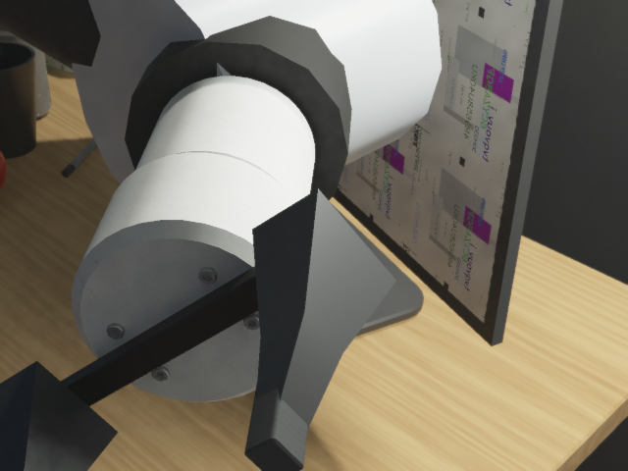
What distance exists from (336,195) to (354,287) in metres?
0.44

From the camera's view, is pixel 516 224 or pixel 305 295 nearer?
pixel 305 295

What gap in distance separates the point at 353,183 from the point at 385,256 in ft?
0.59

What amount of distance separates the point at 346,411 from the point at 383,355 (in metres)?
0.07

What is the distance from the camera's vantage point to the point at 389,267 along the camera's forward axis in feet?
2.60

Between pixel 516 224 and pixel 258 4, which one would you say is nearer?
pixel 258 4

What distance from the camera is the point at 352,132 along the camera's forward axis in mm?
387

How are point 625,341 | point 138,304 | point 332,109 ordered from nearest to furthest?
point 138,304, point 332,109, point 625,341

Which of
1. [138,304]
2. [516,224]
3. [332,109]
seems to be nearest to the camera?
[138,304]

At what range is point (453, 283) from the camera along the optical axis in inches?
21.96

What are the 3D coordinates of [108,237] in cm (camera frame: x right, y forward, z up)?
(-5.4, 25.2, -0.1)

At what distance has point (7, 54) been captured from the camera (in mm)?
950

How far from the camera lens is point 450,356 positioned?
71.6 cm

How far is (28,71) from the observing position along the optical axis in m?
0.91

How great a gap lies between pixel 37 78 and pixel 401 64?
0.69 m

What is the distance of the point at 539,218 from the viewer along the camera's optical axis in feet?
3.89

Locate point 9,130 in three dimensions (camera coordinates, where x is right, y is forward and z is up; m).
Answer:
(-0.297, 0.928, 0.102)

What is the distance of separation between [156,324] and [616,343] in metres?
0.55

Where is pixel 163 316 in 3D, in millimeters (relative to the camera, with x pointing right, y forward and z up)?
(-41, 261, -22)

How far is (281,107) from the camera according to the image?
0.32 meters

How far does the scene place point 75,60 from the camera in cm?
39.4

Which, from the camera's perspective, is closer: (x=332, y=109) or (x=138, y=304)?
(x=138, y=304)

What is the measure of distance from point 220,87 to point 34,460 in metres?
0.14
